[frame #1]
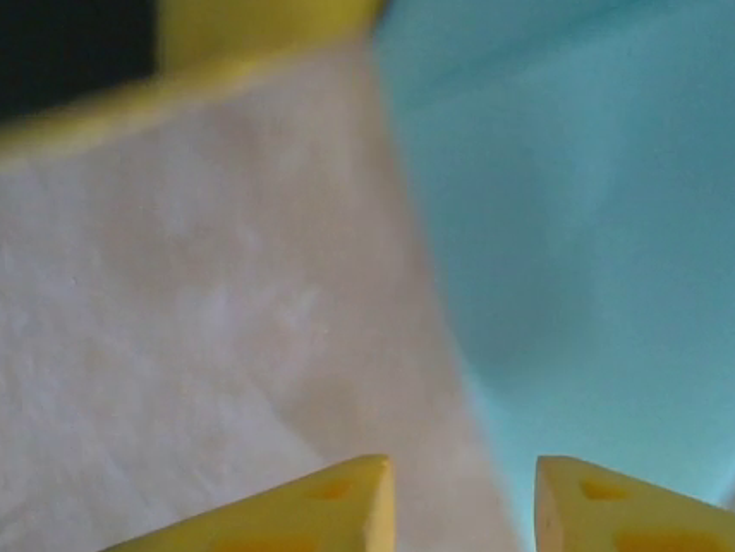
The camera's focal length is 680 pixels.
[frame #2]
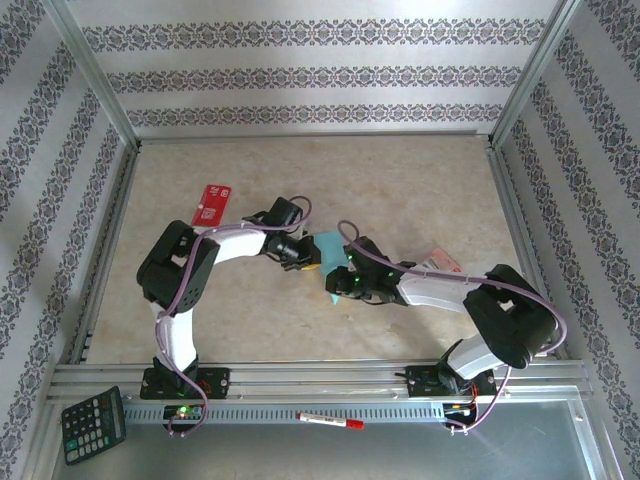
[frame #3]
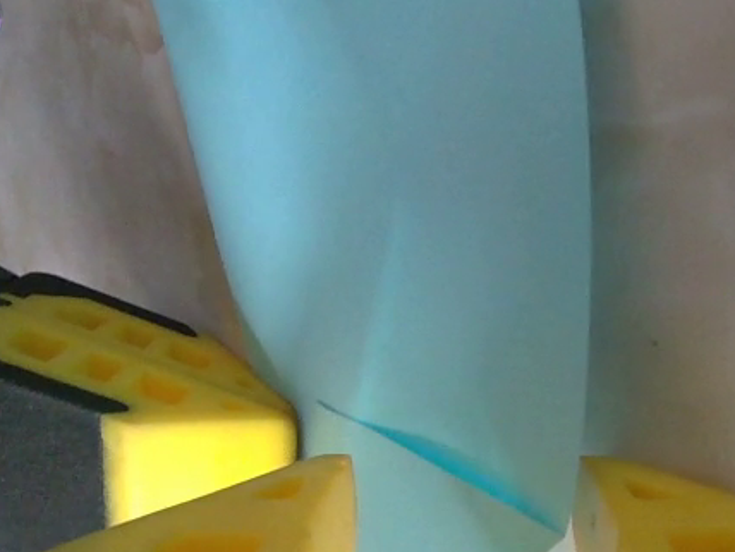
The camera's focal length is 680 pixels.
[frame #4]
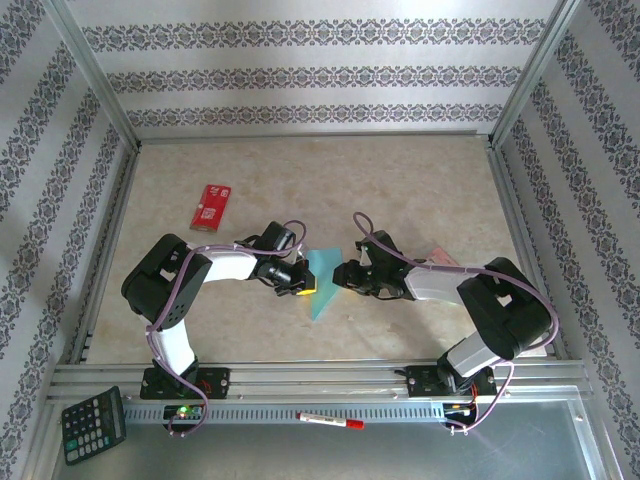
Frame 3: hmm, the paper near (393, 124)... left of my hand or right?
Left.
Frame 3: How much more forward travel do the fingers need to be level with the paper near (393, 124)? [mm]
About 34 mm along the axis.
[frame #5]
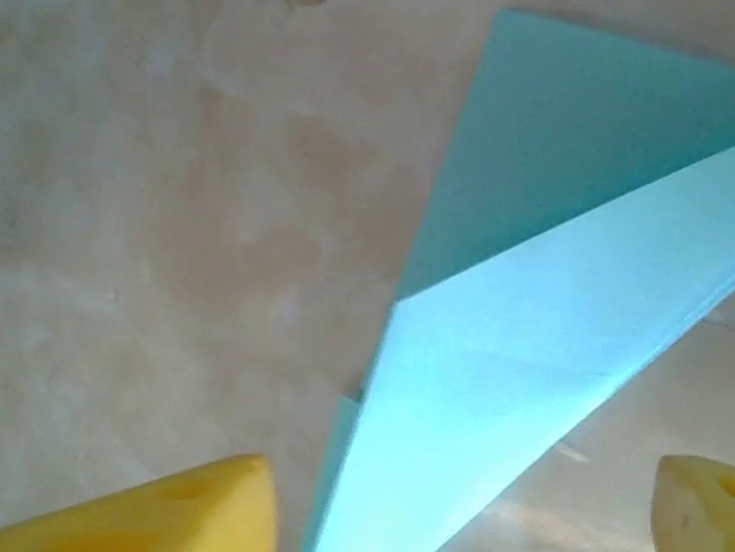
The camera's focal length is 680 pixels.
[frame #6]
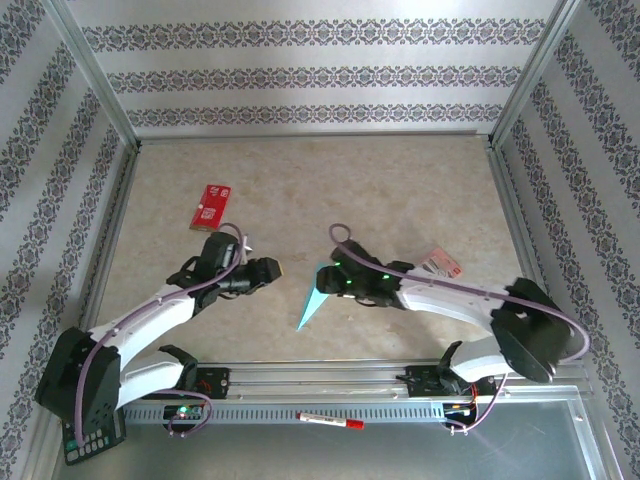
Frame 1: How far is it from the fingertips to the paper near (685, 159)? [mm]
Distance is 55 mm.
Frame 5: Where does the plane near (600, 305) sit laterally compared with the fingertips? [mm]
I'd say 28 mm right.
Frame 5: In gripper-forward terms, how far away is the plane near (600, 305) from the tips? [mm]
Roughly 50 mm ahead of the tips.
